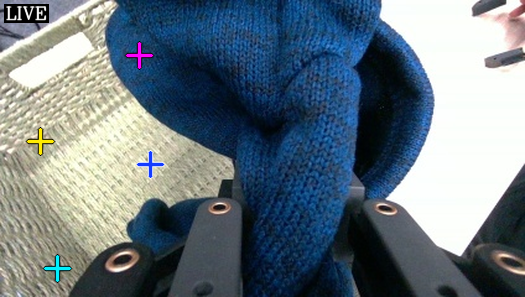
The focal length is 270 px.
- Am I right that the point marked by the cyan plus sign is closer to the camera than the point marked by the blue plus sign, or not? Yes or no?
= yes
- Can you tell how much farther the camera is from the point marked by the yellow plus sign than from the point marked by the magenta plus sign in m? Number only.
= 0.233
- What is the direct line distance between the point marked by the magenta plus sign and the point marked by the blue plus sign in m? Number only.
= 0.254
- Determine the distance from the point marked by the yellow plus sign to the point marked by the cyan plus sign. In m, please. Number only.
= 0.173
